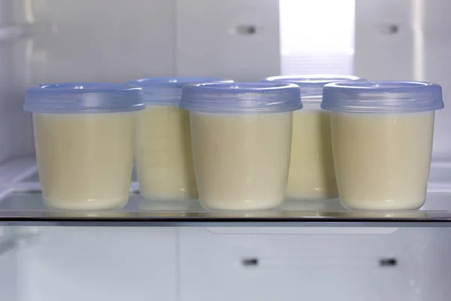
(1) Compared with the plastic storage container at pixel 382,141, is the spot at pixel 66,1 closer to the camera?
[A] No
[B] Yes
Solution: A
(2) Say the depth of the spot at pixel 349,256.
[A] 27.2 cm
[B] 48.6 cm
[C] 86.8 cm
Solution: C
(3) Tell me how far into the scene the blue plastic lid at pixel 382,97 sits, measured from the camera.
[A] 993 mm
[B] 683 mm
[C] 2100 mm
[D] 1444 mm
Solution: B
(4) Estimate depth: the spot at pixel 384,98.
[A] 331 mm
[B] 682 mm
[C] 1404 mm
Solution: B
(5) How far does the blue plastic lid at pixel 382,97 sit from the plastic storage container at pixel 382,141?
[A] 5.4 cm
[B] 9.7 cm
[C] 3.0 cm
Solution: C
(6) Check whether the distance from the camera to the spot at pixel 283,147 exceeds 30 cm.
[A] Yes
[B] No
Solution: A
